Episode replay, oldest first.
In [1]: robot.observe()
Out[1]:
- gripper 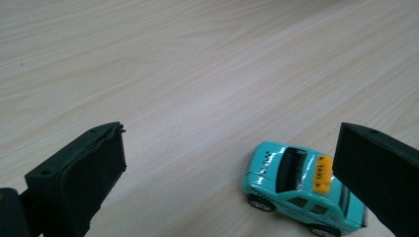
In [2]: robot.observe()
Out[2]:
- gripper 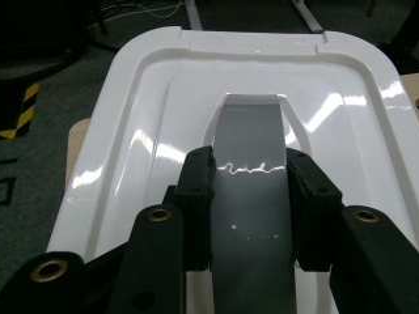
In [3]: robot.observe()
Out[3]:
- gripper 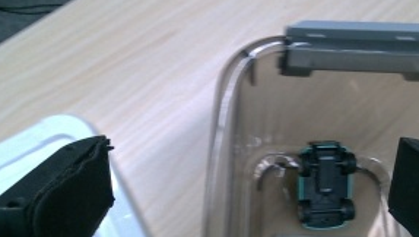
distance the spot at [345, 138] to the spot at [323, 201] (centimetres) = 5.9
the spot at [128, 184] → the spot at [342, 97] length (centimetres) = 18.8
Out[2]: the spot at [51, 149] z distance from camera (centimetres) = 116.5
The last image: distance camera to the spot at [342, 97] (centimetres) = 20.7
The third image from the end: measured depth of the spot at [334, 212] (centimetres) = 11.2
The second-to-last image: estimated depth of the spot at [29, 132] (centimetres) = 121.7
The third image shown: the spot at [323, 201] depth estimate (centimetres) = 23.2
